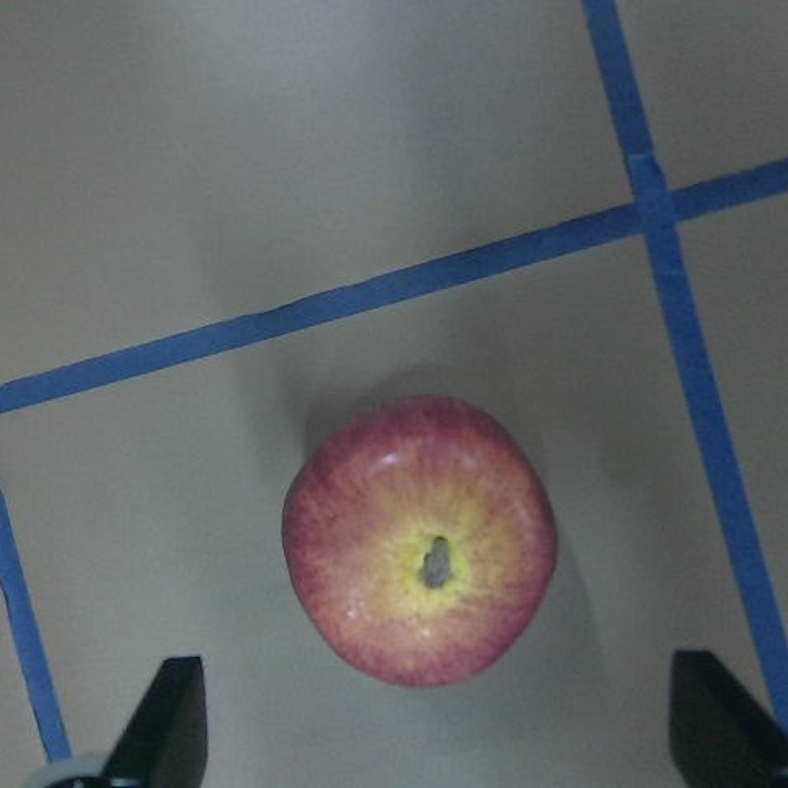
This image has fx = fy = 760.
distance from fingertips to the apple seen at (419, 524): 0.051 m
